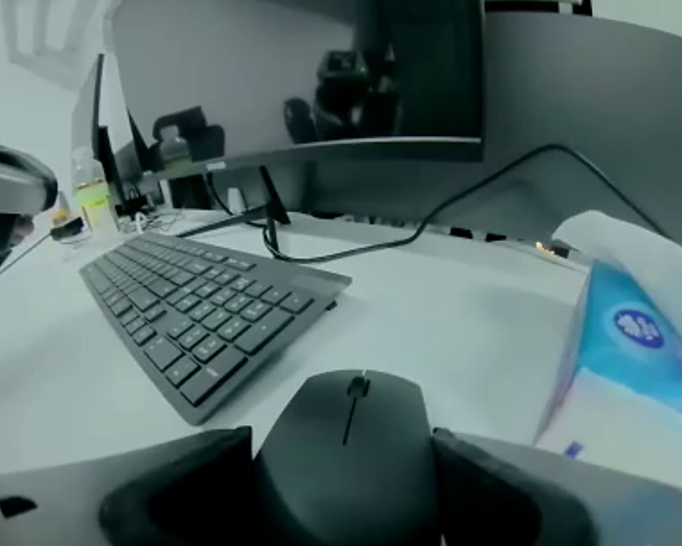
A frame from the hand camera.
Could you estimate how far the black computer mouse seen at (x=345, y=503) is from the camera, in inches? Somewhere near 2.8 inches.
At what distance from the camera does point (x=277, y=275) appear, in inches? That's 8.0 inches.
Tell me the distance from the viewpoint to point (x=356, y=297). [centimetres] About 21.6 centimetres.
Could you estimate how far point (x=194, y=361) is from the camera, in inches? Estimated at 5.2 inches.
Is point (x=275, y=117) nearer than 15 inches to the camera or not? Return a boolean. True
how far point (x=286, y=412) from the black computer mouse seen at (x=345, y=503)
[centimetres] Estimated: 4.8 centimetres.
